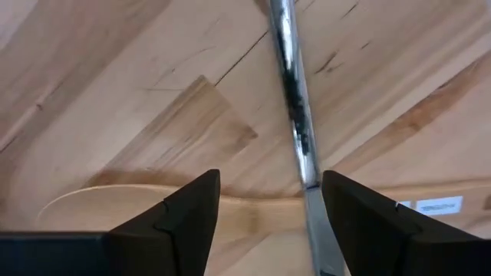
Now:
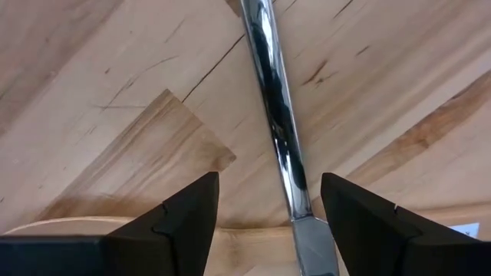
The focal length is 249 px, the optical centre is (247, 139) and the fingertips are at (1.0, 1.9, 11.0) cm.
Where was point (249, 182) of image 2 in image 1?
[268, 157]
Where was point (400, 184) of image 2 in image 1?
[394, 163]
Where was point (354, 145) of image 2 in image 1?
[356, 127]
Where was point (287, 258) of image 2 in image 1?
[299, 226]
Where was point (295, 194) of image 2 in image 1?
[307, 169]
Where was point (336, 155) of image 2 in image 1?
[341, 135]
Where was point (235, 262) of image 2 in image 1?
[255, 228]
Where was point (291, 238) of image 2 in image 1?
[303, 207]
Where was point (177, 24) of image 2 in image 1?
[214, 20]
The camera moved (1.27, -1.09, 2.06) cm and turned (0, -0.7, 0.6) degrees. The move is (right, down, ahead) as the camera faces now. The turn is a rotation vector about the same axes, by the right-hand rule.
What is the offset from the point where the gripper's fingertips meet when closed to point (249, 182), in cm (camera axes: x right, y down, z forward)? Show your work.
In image 1: (268, 157)
Lens distortion: small
With the camera's turn undone = (268, 157) rotated by (0, 0.7, -0.6) degrees = (271, 157)
Disparity in y = 157 - 182 = -25 px
Pixels from centre = 157 - 139 = 18 px
Depth = (focal length × move down - pixels from centre × move ahead) / disparity = (249 × (-1.09) - 18 × 2.06) / (-25) = (-271.41 - 37.08) / (-25) = -308.49 / (-25) = 12.3 cm
Right of the camera = (x - centre x) × depth / focal length = (249 - 247) × 12.3 / 249 = 0.1 cm
Down from the camera = (y - centre y) × depth / focal length = (182 - 139) × 12.3 / 249 = 2.1 cm
From the fingertips = (right, down, depth) - fingertips = (0.1, 2.1, 12.3) - (1.0, 1.9, 11.0) = (-0.9, 0.2, 1.3) cm
If I closed now, would that point be between the fingertips? maybe
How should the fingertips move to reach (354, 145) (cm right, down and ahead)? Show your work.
In image 1: (356, 127)
Lens distortion: small
With the camera's turn undone = (356, 127) rotated by (0, 0.7, -0.6) degrees = (360, 126)
Disparity in y = 126 - 145 = -19 px
Pixels from centre = 126 - 139 = -13 px
Depth = (focal length × move down - pixels from centre × move ahead) / disparity = (249 × (-1.09) - (-13) × 2.06) / (-19) = (-271.41 - (-26.78)) / (-19) = -244.63 / (-19) = 12.9 cm
Right of the camera = (x - centre x) × depth / focal length = (354 - 247) × 12.9 / 249 = 5.5 cm
Down from the camera = (y - centre y) × depth / focal length = (145 - 139) × 12.9 / 249 = 0.3 cm
From the fingertips = (right, down, depth) - fingertips = (5.5, 0.3, 12.9) - (1.0, 1.9, 11.0) = (4.5, -1.6, 1.9) cm
If I closed now, would that point be between the fingertips? no
